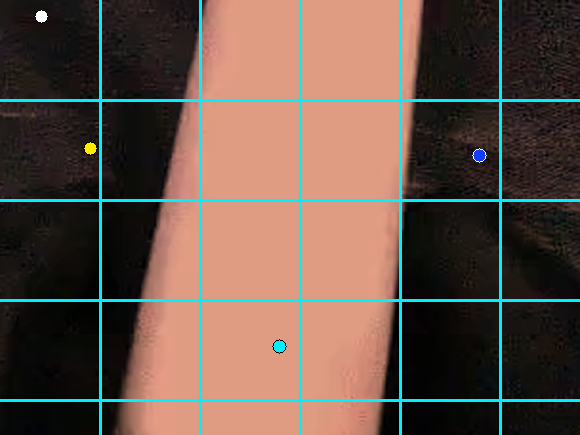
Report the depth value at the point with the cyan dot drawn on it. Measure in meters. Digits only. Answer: 0.082
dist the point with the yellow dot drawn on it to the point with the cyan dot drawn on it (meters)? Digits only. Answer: 0.055
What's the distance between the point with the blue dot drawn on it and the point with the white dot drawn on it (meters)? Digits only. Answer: 0.079
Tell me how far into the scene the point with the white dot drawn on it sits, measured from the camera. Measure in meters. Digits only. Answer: 0.130
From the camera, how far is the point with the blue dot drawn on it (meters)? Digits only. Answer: 0.127
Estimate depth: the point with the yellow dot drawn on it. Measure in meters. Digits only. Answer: 0.120
